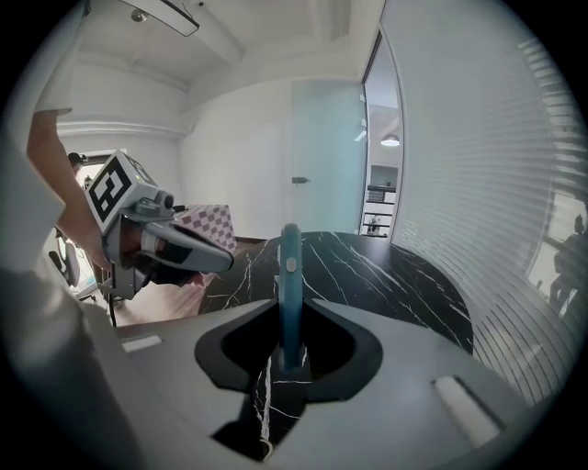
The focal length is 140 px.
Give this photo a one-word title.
Gripper
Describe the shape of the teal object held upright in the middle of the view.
It is long and slim with a rounded top.
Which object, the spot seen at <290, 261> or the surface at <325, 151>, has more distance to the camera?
The surface at <325, 151>
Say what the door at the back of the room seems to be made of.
It seems to be made of frosted glass.
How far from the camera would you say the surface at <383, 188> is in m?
1.79 meters
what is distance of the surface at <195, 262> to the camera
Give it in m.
0.13 meters
